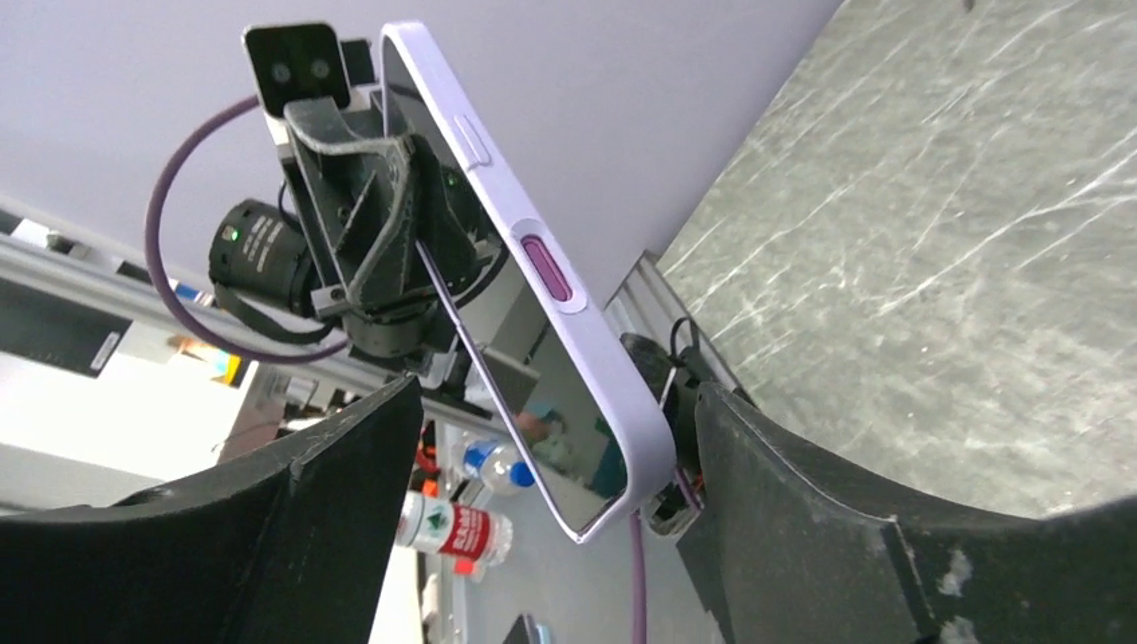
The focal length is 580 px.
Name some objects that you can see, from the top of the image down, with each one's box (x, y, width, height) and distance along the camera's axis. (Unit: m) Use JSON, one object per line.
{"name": "clear plastic water bottle", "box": [452, 432, 83, 64], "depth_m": 0.745}
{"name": "clear plastic water bottle", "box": [396, 491, 118, 75], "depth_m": 0.688}

